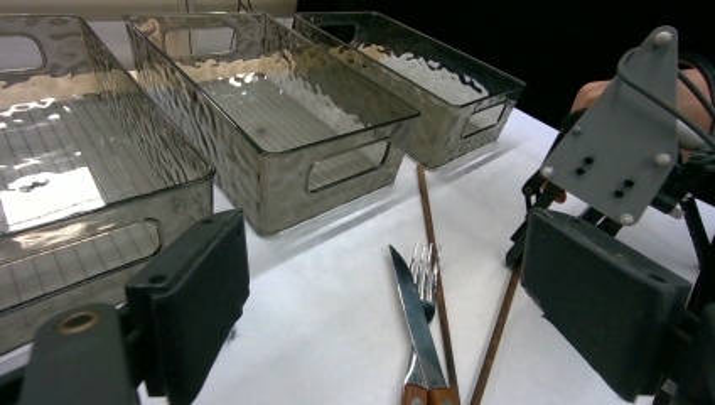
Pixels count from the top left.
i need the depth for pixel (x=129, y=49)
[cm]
43.8 centimeters

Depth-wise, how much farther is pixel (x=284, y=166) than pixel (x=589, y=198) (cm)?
3.9 centimeters

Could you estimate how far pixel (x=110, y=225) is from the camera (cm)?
17.2 centimeters

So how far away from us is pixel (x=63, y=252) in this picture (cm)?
22.8 centimeters

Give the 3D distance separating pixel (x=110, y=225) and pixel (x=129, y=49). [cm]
36.6 centimeters

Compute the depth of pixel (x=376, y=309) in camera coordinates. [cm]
24.6 centimeters

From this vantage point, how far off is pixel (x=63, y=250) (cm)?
22.9 centimeters

